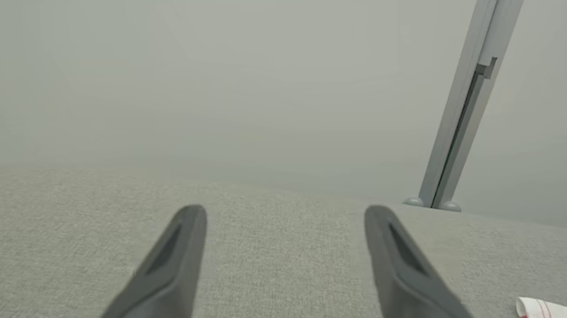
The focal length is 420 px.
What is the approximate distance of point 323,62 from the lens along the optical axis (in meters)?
0.689

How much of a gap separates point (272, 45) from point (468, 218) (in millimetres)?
408

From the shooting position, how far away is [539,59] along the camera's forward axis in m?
0.663

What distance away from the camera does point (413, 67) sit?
2.235 feet

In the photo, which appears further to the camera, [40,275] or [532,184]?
[532,184]

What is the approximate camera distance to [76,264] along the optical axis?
11.92 inches

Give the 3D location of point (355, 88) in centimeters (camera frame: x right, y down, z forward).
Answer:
(12.1, -11.7, 70.1)

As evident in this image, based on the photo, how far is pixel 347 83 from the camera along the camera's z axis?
0.699 meters

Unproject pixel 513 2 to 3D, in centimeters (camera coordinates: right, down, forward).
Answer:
(35.1, -23.8, 63.5)

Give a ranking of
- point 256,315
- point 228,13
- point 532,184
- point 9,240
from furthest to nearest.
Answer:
point 532,184, point 228,13, point 9,240, point 256,315

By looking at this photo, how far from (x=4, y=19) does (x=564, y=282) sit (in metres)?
0.852

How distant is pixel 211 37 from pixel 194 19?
0.038 meters

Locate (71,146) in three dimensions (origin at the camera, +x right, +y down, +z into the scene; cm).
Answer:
(-38.8, -2.3, 78.2)

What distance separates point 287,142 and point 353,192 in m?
0.156

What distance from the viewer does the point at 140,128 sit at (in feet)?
2.489

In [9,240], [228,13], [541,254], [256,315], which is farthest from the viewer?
[228,13]

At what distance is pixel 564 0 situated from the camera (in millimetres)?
627

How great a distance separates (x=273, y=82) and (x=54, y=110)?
396 millimetres

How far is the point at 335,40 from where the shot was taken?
0.675 metres

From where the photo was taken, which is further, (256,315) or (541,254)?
(541,254)

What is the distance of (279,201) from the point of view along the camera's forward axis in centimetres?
42.6

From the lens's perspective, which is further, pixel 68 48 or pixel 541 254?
pixel 68 48

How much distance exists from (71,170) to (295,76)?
378mm
